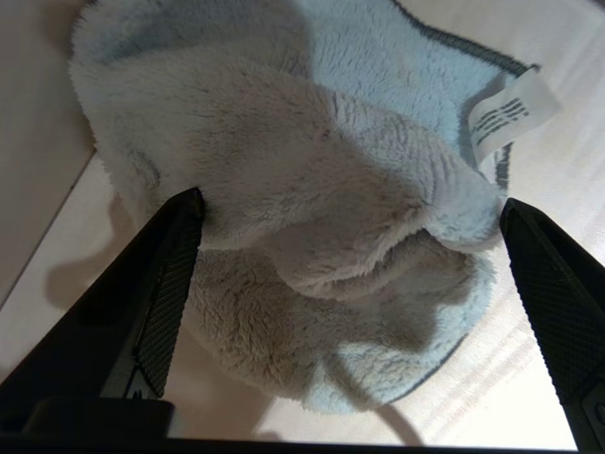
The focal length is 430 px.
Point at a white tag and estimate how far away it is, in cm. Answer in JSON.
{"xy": [507, 113], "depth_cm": 15.7}
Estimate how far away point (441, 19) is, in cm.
15.3
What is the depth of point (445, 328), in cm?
14.5
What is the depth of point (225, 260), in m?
0.15
